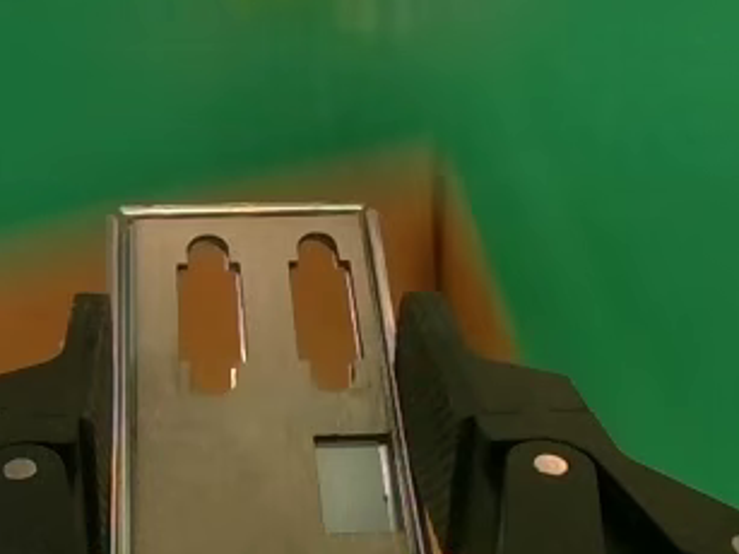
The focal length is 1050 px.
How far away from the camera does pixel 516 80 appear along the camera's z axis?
1.487ft

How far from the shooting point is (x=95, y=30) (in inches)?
18.92

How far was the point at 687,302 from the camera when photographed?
1.298 ft

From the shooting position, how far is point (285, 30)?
475 mm

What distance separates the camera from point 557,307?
1.298 ft

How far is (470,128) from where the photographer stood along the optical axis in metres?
0.44

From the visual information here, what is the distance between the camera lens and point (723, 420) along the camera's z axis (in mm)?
374

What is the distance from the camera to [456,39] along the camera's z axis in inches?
18.42
